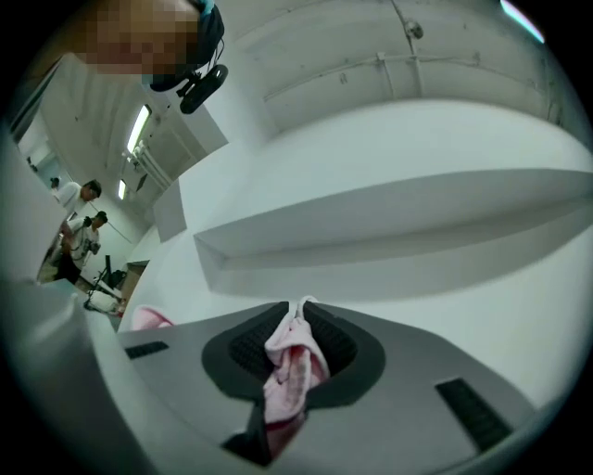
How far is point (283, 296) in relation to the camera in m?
0.326

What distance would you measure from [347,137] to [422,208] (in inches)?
13.54

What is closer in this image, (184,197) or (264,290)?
(264,290)

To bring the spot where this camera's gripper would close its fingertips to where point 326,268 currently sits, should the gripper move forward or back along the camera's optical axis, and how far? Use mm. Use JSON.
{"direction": "forward", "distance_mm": 217}

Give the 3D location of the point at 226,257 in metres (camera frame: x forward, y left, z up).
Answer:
(0.522, 0.280, -0.080)

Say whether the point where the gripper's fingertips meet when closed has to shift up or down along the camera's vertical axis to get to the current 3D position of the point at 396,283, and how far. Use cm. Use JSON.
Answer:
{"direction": "down", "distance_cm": 3.7}

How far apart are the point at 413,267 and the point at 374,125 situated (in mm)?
518

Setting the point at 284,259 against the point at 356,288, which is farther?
the point at 284,259

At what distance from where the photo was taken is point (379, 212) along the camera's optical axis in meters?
0.252

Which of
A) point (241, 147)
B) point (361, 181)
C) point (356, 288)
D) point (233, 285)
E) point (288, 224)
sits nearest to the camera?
point (361, 181)

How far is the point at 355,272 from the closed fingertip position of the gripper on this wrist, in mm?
226

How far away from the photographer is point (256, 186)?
0.413 metres

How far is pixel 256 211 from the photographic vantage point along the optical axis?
12.36 inches

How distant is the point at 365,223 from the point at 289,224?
167mm

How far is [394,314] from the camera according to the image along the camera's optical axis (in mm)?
204

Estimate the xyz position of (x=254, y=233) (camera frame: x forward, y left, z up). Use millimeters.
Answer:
(366, 114, 11)

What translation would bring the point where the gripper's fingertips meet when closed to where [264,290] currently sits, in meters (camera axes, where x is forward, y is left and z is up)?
(0.251, 0.080, -0.090)

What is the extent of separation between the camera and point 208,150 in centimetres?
80.0

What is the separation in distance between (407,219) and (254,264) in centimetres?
43.0

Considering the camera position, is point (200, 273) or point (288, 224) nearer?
point (288, 224)

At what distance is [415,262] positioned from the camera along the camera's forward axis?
0.238m

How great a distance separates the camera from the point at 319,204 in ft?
0.860

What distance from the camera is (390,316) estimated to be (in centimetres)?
20.5

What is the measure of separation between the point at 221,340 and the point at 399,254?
1.093 feet

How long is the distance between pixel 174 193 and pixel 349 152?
0.618 metres

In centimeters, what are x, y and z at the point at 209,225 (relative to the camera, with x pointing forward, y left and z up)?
(39.3, 26.9, 3.5)

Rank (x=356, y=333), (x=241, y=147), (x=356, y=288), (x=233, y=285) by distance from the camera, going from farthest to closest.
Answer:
(x=241, y=147)
(x=233, y=285)
(x=356, y=288)
(x=356, y=333)
